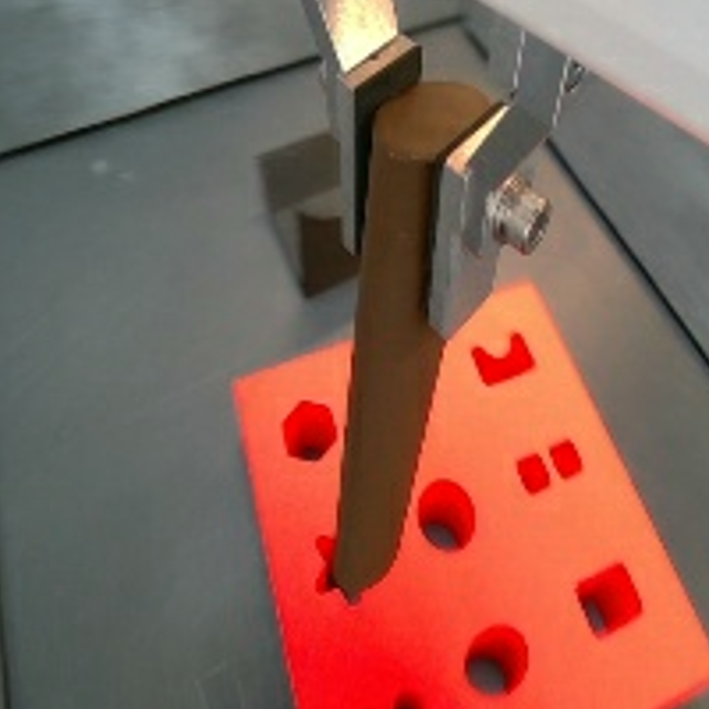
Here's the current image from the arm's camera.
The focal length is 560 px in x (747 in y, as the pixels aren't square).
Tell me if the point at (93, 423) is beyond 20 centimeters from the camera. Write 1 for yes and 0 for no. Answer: 1
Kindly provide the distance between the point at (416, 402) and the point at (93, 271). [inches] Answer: Approx. 15.7 inches
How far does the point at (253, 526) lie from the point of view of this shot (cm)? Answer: Approx. 38.1 centimeters
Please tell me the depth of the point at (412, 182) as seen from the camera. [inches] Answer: Approx. 4.7 inches
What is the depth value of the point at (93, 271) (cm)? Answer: Approx. 47.8 centimeters
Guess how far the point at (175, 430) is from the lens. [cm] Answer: Approx. 41.2 centimeters
